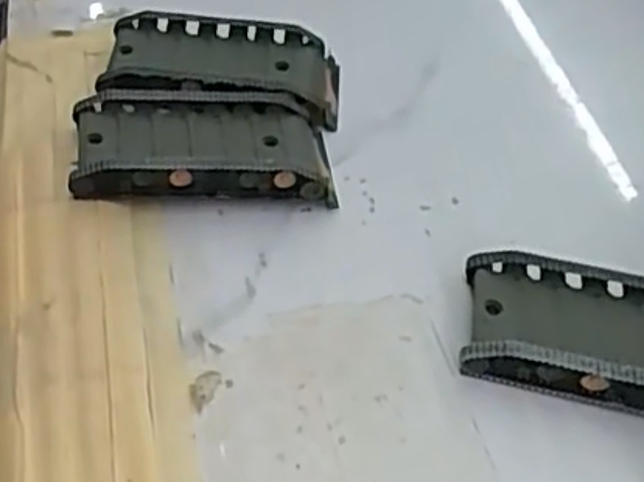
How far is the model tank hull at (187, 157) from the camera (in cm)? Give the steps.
Edges: (76, 143), (326, 152)
Physical size: about 9.5 cm
Size in the image = sqrt((326 - 76)^2 + (152 - 143)^2) = 250 px
Focal length: about 910 px
Depth = focal length * physical size / size in the image = 910 * 9.5 / 250 = 34.6 cm
